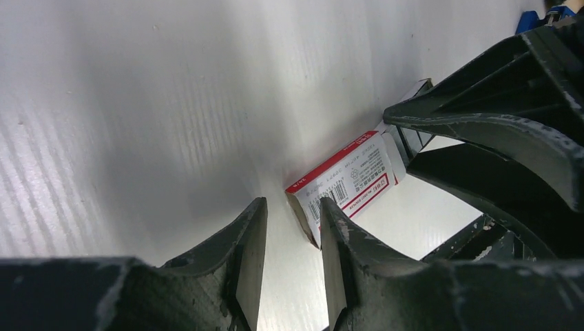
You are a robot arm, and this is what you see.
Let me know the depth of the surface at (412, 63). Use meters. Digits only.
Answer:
0.206
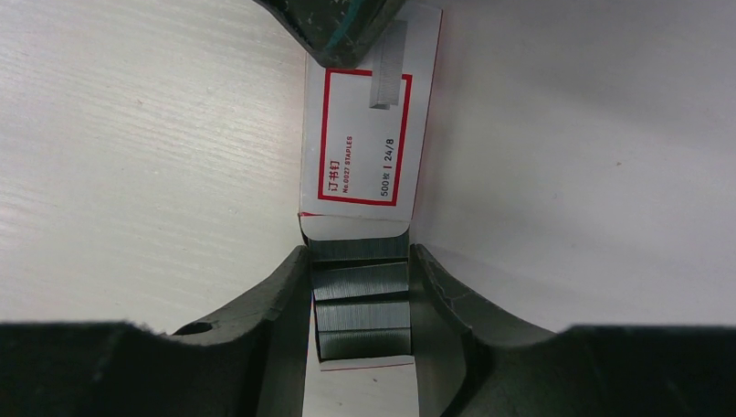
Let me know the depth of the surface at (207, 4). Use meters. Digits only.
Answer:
0.123
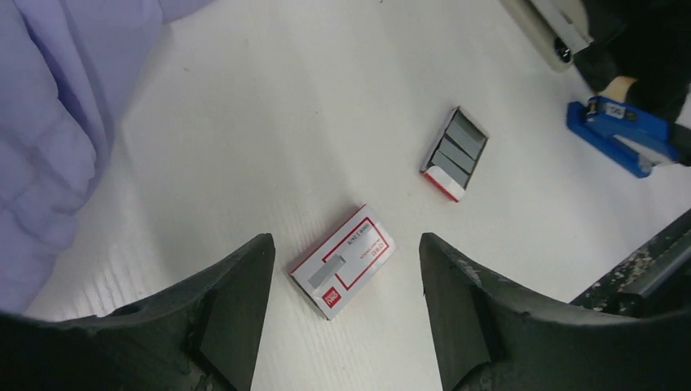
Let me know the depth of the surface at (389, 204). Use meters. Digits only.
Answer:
0.259
